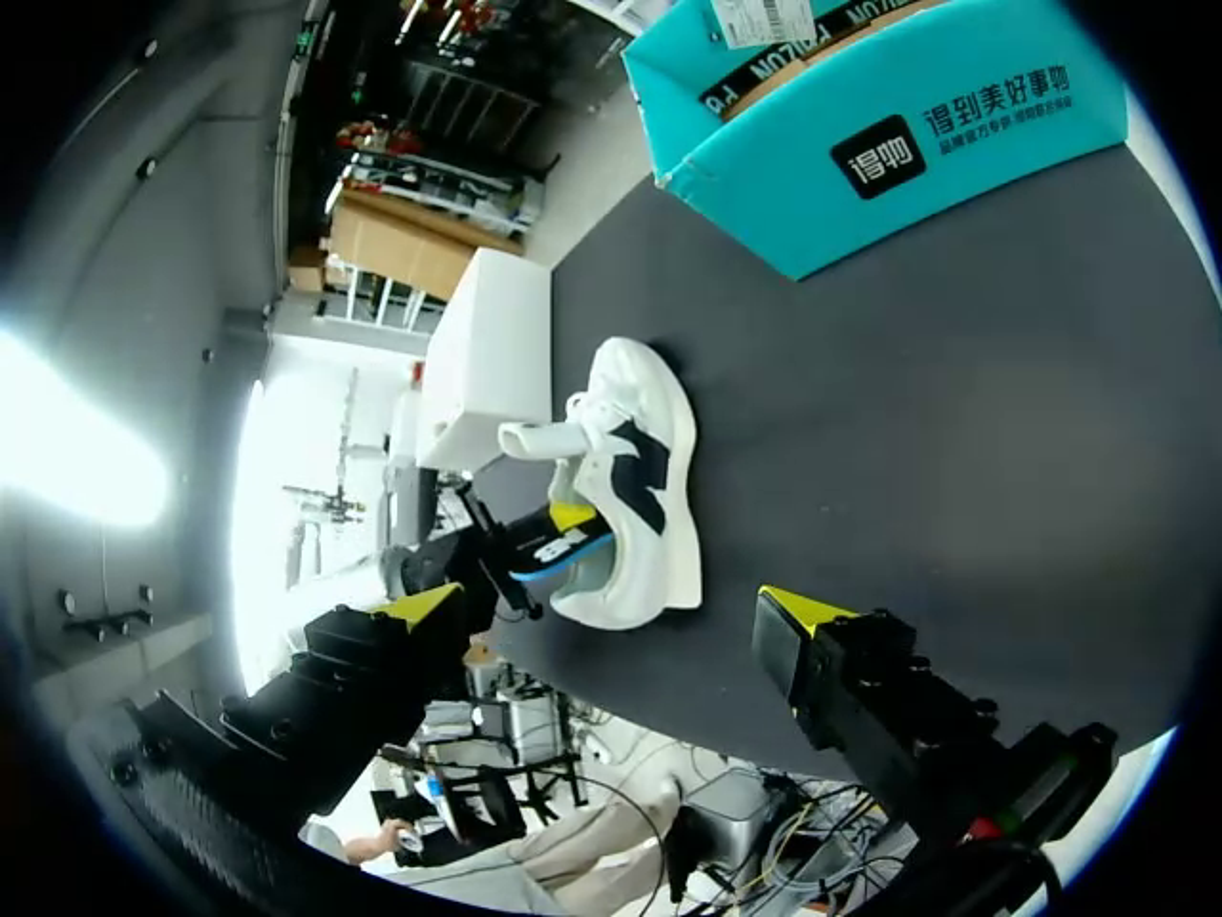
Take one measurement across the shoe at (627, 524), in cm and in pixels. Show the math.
Physical size: about 21.6 cm
Endpoints: (585, 392), (656, 615)
Size in the image = sqrt((656 - 585)^2 + (615 - 392)^2) = 234 px
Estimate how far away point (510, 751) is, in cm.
159.9
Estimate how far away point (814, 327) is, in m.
0.280
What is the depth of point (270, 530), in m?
3.200
